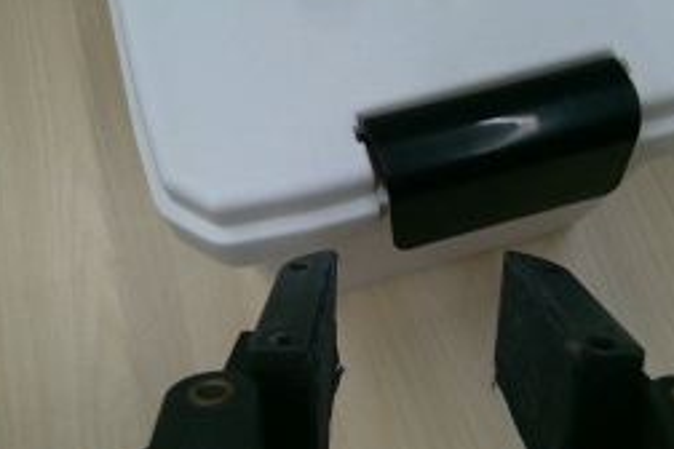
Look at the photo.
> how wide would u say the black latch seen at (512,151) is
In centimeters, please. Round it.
4 centimeters.
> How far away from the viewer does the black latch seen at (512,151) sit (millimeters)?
143 millimeters.
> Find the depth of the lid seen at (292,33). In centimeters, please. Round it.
15 centimeters.
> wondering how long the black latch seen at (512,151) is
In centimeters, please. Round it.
7 centimeters.
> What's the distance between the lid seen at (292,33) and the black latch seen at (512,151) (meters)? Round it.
0.06 meters.
